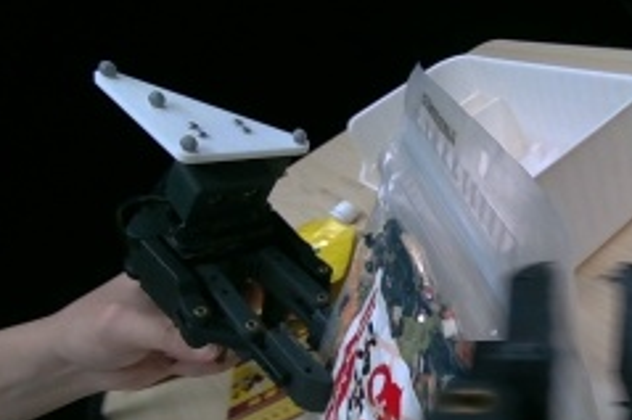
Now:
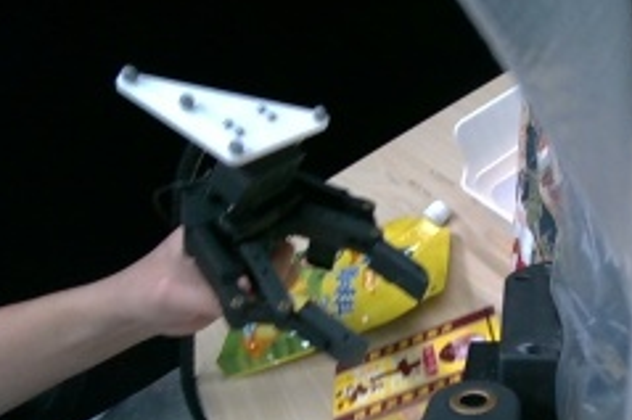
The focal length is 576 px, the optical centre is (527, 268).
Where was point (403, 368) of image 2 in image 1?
hidden
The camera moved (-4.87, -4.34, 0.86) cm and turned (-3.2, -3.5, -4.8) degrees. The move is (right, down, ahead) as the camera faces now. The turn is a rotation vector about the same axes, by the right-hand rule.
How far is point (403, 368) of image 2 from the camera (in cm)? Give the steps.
In image 1: hidden, so can't triangulate
Depth ≈ 38.5 cm
